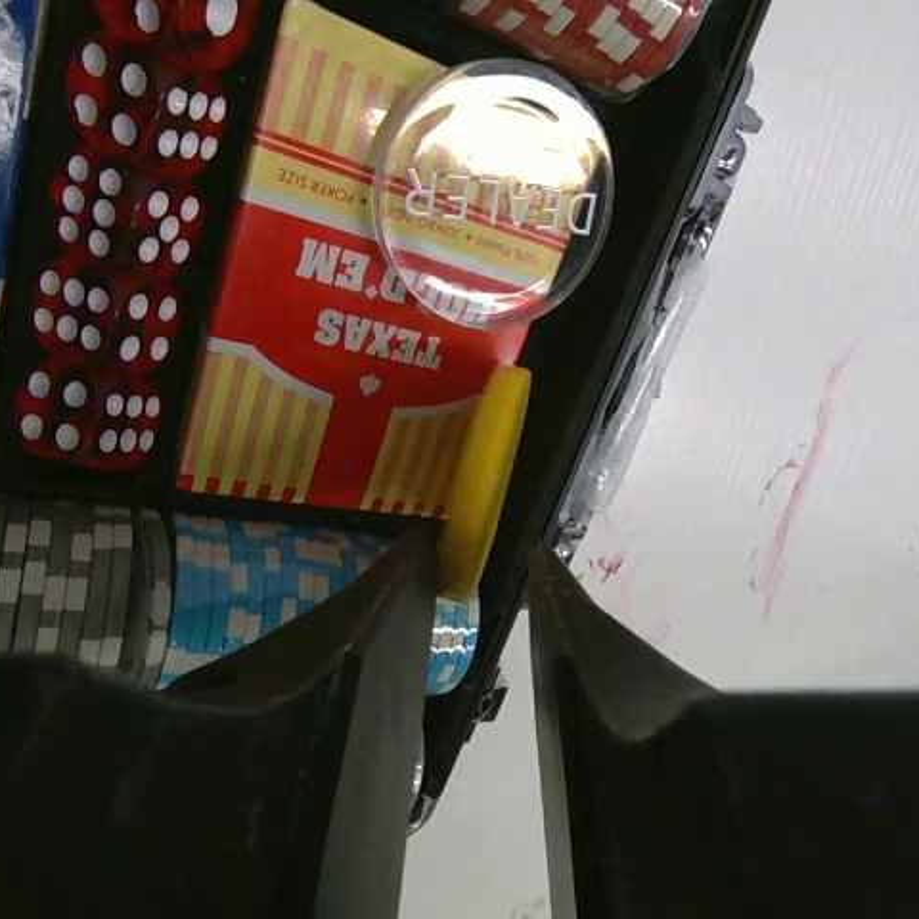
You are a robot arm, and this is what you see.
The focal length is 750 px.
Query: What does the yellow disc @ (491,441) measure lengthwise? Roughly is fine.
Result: Somewhere around 5cm.
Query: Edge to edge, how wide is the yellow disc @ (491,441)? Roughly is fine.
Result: That'd be about 1cm.
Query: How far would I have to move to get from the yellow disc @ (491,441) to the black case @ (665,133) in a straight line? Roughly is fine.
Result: Around 7cm.
